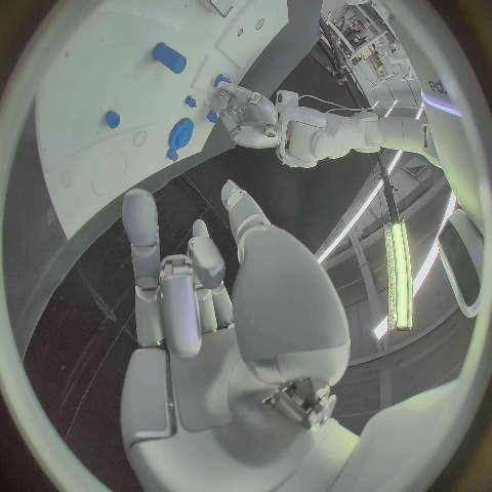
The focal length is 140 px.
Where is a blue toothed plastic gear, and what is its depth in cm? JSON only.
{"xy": [181, 133], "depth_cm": 22.3}
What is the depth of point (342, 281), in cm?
238.6
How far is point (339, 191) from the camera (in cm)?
103.8
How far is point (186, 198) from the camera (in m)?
0.834
